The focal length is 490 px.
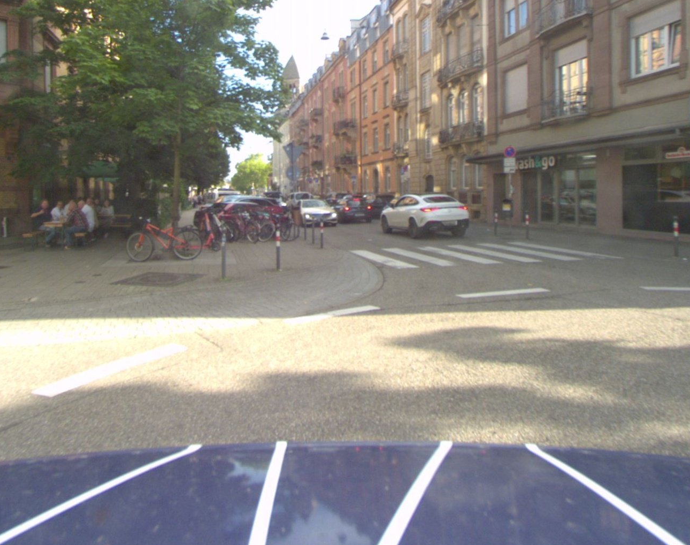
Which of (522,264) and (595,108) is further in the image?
(595,108)

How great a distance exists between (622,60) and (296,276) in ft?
45.4

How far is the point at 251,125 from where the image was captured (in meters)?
10.5

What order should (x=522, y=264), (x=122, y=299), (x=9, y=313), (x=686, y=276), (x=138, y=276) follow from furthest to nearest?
(x=522, y=264) > (x=686, y=276) > (x=138, y=276) > (x=122, y=299) > (x=9, y=313)

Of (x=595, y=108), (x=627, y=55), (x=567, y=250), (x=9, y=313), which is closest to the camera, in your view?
(x=9, y=313)

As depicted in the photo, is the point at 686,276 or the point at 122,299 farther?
the point at 686,276

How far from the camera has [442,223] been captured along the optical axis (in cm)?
1680

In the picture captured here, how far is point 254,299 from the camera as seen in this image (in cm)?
807

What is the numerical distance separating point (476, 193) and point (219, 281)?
1970 cm

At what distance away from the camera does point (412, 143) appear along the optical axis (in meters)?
33.0

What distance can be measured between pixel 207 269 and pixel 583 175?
14815mm

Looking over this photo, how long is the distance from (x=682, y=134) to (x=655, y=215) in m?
3.06

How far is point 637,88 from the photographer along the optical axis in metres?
16.1

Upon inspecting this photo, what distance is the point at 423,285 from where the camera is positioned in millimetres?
9437

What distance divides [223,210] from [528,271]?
36.7 ft

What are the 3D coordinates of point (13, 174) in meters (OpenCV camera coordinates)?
(-10.40, -3.01, 13.77)

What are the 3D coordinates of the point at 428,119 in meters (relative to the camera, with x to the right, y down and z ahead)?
(5.21, -9.84, 30.90)

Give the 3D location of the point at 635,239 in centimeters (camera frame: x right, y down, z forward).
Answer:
(894, -118, 1659)

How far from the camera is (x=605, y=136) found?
17566mm

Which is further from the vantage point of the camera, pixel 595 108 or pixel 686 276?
pixel 595 108

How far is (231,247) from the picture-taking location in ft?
49.4

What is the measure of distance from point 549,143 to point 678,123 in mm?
5433

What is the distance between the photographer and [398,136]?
35920 millimetres
